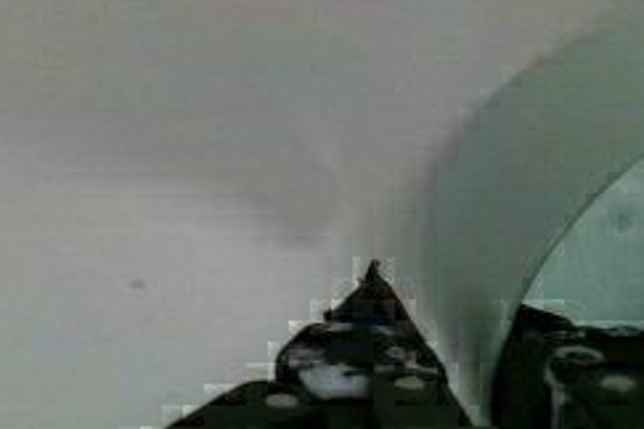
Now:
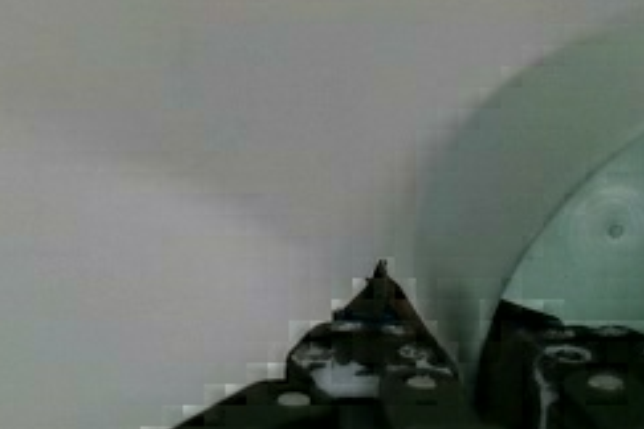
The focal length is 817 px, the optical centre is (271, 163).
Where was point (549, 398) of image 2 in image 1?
on the gripper
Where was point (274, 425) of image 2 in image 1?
on the gripper
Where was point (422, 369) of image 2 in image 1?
on the gripper
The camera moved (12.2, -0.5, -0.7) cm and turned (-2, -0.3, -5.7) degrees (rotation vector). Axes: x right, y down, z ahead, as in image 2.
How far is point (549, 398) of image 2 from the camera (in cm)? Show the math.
Same point in image 1: it moves with the camera, so can't triangulate
Estimated depth ≈ 12.6 cm
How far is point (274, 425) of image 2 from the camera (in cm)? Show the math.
Same point in image 1: it moves with the camera, so can't triangulate
Estimated depth ≈ 10.2 cm
